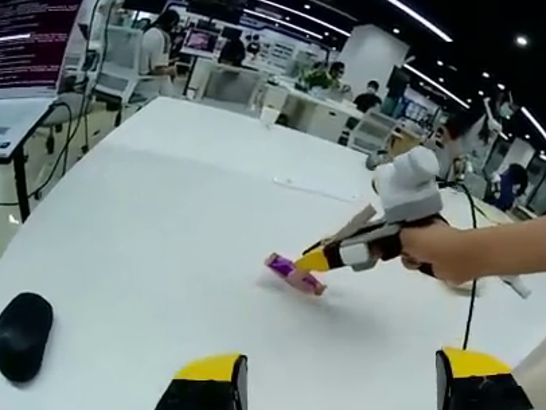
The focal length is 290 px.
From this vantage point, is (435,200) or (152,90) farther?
(152,90)

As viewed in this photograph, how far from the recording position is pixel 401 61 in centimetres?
488.9

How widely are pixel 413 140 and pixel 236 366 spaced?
5013 mm

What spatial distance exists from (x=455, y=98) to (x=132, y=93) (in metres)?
5.54

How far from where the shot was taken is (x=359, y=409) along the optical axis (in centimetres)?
24.1

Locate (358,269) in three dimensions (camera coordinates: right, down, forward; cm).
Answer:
(9.6, 7.4, 31.0)

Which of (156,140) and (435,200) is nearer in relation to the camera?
(435,200)

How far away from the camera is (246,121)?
1.10 meters

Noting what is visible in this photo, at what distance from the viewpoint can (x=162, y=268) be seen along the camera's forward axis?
349 mm

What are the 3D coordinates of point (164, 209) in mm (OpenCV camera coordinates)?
(-185, 5, 460)

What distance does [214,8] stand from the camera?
238.7cm

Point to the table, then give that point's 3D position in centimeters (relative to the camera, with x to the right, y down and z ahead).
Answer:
(167,254), at (-14.9, 6.5, 37.4)

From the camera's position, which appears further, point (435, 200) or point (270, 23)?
point (270, 23)

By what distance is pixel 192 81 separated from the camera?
9.207 ft

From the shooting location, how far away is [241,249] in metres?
0.43

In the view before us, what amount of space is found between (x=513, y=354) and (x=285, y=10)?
6666 mm

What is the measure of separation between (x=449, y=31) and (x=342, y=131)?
9.583ft

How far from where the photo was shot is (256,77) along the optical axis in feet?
6.48
